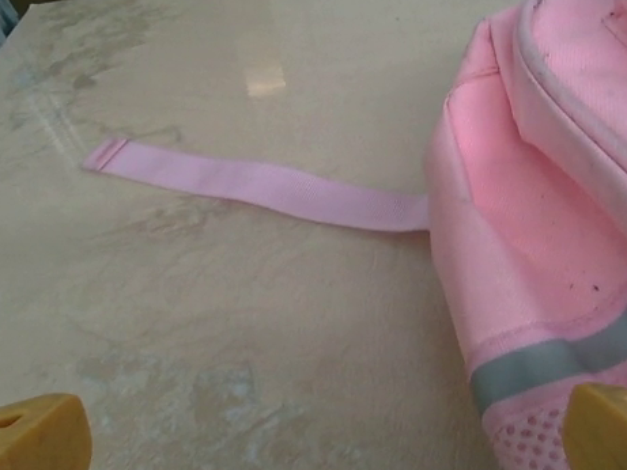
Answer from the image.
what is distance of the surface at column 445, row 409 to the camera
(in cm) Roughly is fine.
18 cm
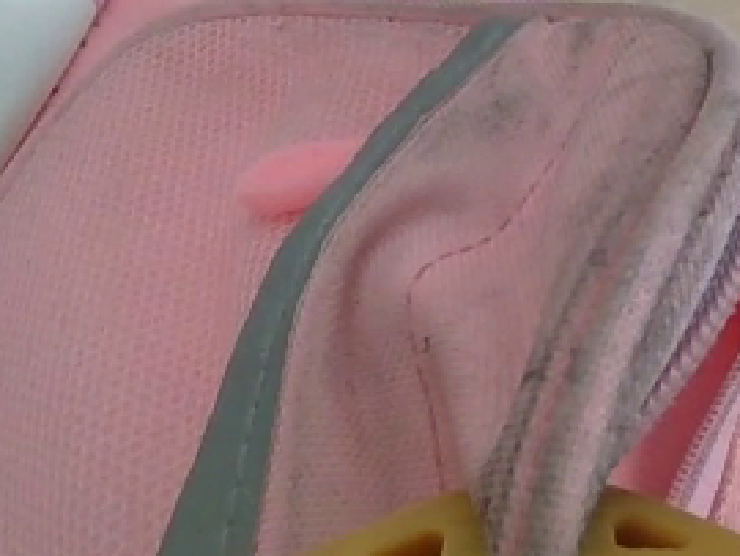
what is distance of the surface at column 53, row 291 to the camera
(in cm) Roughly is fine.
20 cm
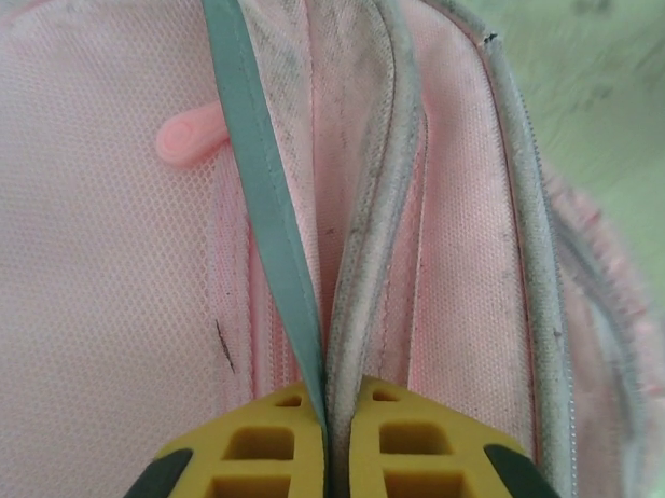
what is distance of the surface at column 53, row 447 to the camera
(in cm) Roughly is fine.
12 cm
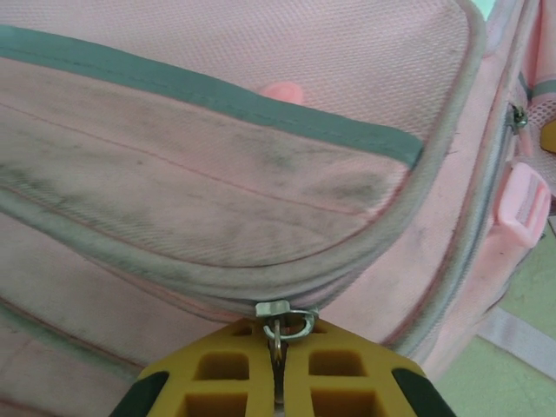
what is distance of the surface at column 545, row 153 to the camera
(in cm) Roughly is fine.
20 cm
